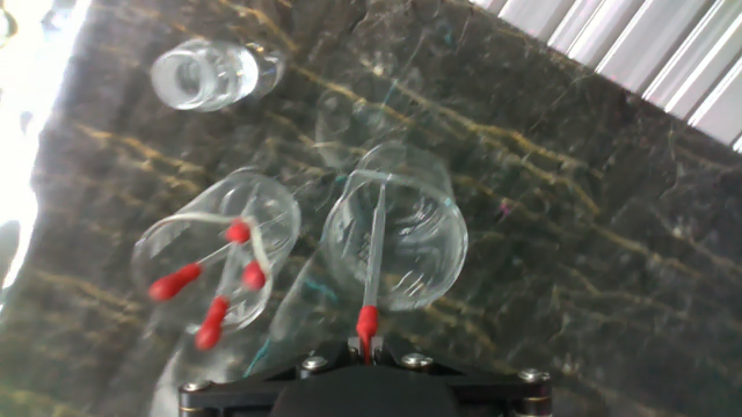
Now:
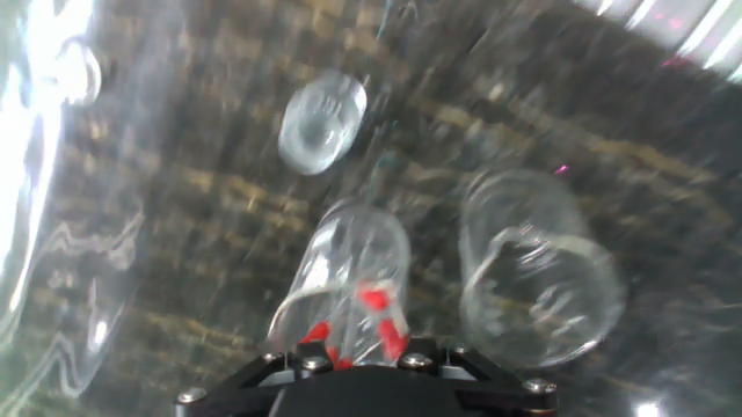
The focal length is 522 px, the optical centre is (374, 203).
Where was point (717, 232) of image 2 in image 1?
[584, 220]
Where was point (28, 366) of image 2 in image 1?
out of view
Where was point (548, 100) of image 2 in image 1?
[425, 81]
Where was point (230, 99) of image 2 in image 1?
[128, 56]
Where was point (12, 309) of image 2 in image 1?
out of view
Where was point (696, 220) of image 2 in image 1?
[564, 207]
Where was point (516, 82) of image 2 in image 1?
[395, 64]
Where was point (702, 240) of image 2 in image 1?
[570, 227]
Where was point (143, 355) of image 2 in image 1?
[35, 317]
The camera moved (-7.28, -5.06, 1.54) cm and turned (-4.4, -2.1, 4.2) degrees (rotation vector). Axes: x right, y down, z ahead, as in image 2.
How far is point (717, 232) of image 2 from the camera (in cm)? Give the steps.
Match in image 1: (584, 220)
Lens distortion: small
Corrected for the turn = (584, 220) rotated by (4.4, 2.1, -4.2) degrees = (606, 163)
Shift in x = 606 − 717 = -111 px
Pixels from centre = 606 − 374 = 232 px
Depth = (focal length × move right − pixels from centre × move ahead) ÷ shift = (522 × (-7.28) − 232 × 1.54) ÷ (-111) = (-3800.16 − 357.28) ÷ (-111) = -4157.44 ÷ (-111) = 37.5 cm
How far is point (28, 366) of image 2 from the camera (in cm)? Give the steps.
Match in image 1: out of view, so can't triangulate
Depth by eye ≈ 50.4 cm
